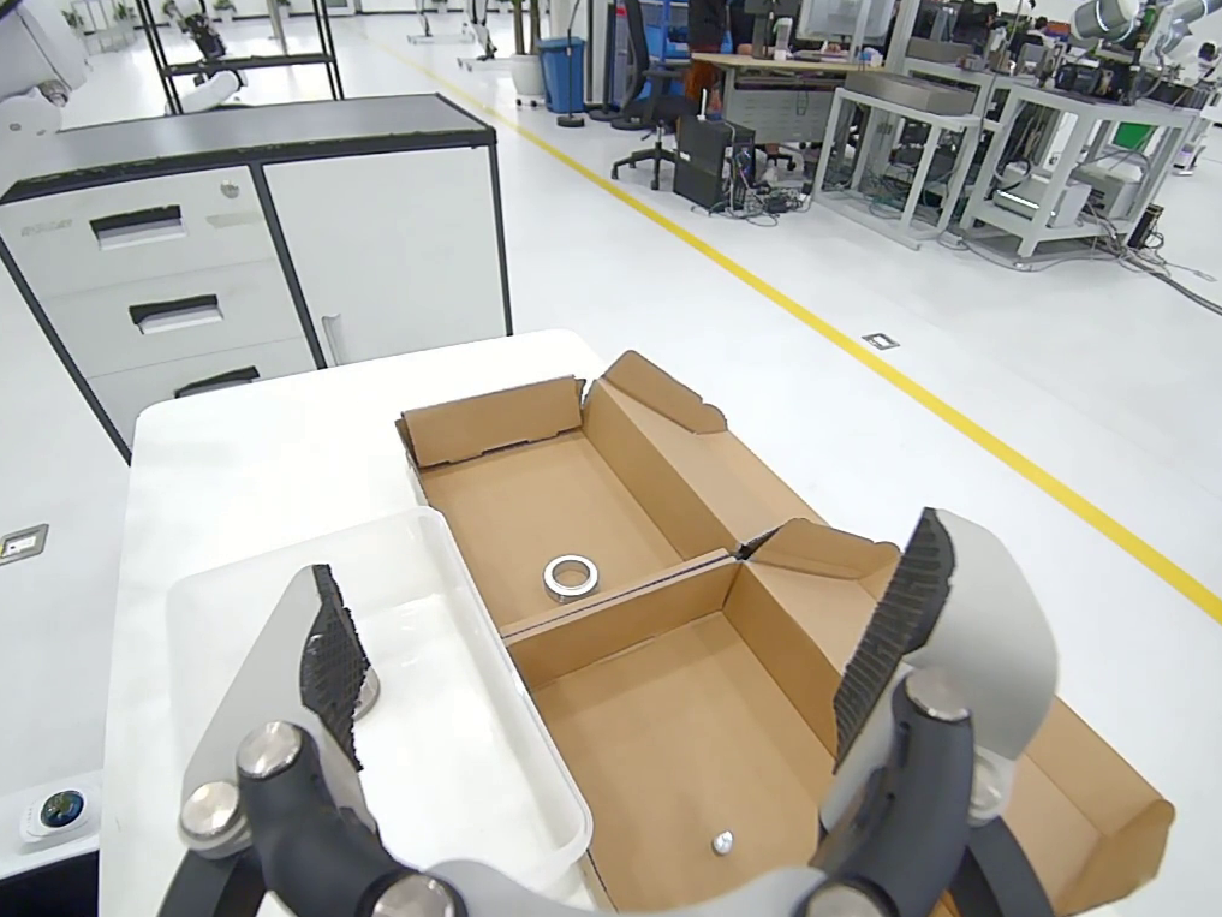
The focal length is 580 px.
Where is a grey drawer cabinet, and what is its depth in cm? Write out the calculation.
Location: (260, 234)
Edge pixels: (30, 310), (496, 170)
Size in the image = sqrt((496 - 30)^2 + (310 - 170)^2) = 487 px
Real size: about 76.8 cm
Distance from the camera = focal length * real size / size in the image = 580 * 76.8 / 487 = 91.5 cm
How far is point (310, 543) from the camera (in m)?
0.443
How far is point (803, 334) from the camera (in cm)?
238.8
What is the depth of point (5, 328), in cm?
226.8
